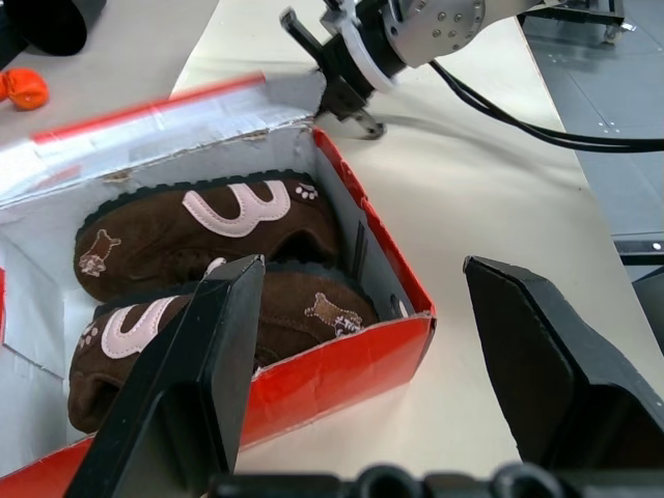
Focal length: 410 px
### From this vantage point, how far off is the spot at column 455, row 148?
35.3cm

### Which sits in front relative to the camera, the spot at column 164, row 244 or the spot at column 322, row 42?
The spot at column 164, row 244

### Nearer to camera: the spot at column 25, row 93, or the spot at column 601, row 445?
The spot at column 601, row 445

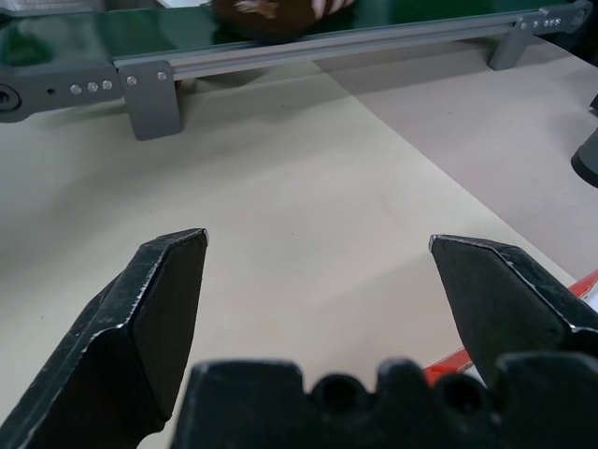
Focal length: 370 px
### From this vantage point, how far off is the spot at column 575, row 316?
6.0cm

### Which sits in front relative to the camera, the spot at column 222, row 154 or the spot at column 476, row 247?
The spot at column 476, row 247

### Nearer to camera: the spot at column 199, row 49, or the spot at column 168, row 369?
The spot at column 168, row 369

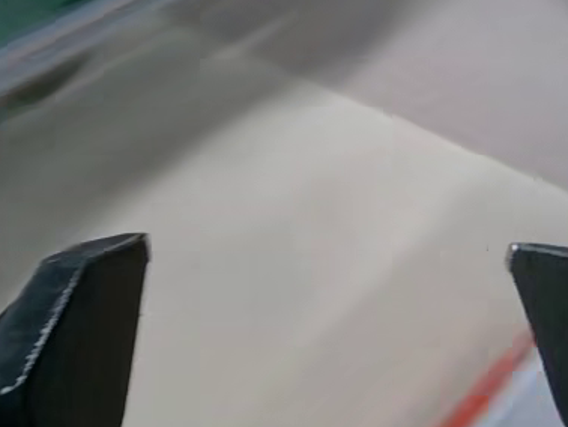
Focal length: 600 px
### From this vantage point, how far off is the spot at column 32, row 68?
29.9cm

### Which sits in front relative to the camera, the spot at column 286, row 29 or the spot at column 364, row 301?
The spot at column 364, row 301

### Nearer to camera: the spot at column 253, row 137, or the spot at column 398, row 253?
The spot at column 398, row 253

